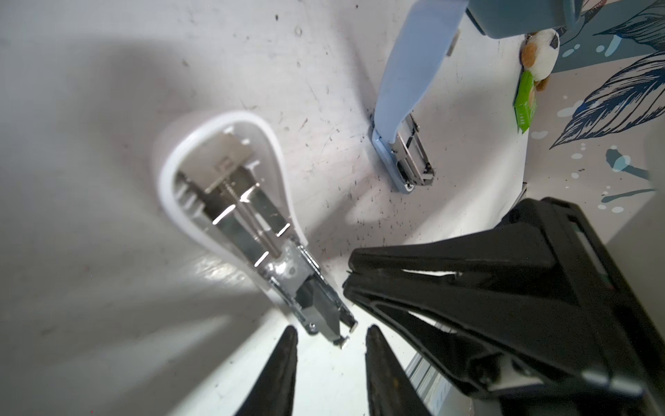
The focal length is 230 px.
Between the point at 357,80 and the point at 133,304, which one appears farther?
the point at 357,80

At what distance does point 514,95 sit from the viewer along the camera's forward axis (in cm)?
35.5

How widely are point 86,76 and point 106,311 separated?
0.191ft

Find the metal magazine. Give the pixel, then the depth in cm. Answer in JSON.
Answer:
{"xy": [316, 306], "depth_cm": 9.8}

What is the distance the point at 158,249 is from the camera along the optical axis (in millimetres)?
72

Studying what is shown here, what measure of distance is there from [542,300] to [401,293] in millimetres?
48

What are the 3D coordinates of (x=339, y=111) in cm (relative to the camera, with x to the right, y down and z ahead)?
(0.4, -4.1, 11.3)

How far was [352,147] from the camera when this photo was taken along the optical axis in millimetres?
124

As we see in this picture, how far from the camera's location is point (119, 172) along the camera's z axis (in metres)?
0.062

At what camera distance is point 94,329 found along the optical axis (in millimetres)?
65

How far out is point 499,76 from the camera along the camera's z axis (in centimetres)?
29.3

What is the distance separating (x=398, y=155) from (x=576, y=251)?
86mm

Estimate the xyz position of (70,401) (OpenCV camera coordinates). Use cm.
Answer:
(-7.2, 5.1, 6.4)

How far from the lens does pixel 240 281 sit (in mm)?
94

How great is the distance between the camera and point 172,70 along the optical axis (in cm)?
6.6

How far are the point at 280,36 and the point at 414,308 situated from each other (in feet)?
0.361

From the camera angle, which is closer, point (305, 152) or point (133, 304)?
point (133, 304)
